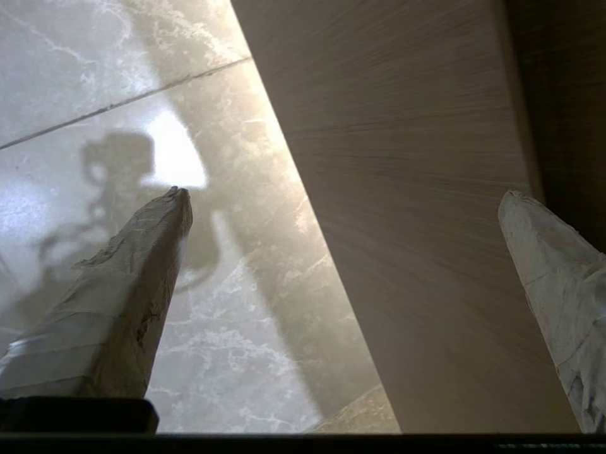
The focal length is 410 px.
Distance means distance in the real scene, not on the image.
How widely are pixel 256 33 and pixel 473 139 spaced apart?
0.23 m

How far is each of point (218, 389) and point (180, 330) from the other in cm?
11.7

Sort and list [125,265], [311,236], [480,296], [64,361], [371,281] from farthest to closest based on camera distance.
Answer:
[311,236], [371,281], [480,296], [125,265], [64,361]

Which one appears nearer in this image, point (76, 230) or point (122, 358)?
point (122, 358)

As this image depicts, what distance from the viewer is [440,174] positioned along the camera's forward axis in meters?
0.18

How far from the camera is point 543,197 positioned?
0.445 ft

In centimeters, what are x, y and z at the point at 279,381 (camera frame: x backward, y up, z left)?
(-65.5, -25.0, 3.7)

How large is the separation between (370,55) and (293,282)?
48.1cm

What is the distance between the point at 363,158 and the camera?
239mm

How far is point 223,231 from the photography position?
23.04 inches

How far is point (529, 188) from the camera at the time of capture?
13.4 centimetres

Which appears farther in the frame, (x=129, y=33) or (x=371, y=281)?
(x=129, y=33)

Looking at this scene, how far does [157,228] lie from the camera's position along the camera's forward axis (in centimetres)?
10.0

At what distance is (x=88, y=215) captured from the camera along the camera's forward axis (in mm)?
526

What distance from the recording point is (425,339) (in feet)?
0.91

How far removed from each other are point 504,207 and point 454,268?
99mm

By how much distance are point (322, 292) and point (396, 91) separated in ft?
1.65

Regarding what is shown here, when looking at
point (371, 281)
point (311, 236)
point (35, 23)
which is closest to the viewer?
point (371, 281)

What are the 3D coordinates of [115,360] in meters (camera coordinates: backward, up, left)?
(-0.074, -0.024, 0.034)

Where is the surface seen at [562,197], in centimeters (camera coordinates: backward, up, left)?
(-13.0, 1.0, -8.5)

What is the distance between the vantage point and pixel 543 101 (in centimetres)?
12.0

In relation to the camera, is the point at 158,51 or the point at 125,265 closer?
the point at 125,265

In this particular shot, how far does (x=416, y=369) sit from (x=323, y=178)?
171mm
